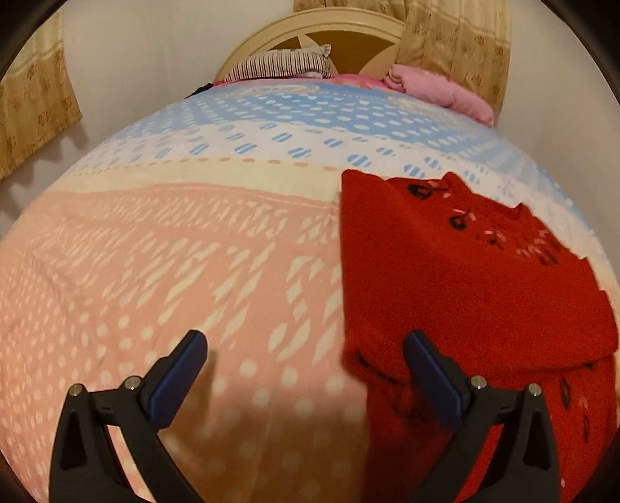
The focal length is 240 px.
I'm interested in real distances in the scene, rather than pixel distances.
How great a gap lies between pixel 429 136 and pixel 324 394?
0.513 m

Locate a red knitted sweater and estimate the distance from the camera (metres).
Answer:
[465,290], 0.118 metres

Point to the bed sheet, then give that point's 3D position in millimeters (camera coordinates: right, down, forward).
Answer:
(174, 271), at (-95, 5, 159)

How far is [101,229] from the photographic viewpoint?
0.627ft

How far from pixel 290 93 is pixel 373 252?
2.330 ft

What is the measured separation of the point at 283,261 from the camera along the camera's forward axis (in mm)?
166

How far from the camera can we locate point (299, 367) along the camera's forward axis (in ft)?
0.384

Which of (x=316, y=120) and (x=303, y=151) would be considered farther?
(x=316, y=120)

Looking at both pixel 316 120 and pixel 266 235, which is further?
pixel 316 120

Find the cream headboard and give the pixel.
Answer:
(310, 23)

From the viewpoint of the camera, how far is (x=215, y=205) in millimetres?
206

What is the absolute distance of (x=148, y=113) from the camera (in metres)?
1.278

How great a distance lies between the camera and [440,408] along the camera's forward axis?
0.066 m

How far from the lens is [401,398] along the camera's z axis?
0.311 feet

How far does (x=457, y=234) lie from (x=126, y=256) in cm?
29.7

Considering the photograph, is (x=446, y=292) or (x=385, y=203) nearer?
(x=446, y=292)

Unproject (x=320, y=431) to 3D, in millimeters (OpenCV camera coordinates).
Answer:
(9, 81, 94)

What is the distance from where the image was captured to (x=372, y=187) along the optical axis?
180mm

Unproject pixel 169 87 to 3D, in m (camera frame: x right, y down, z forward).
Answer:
(-1.131, -1.508, 1.357)

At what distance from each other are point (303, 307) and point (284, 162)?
0.187 meters
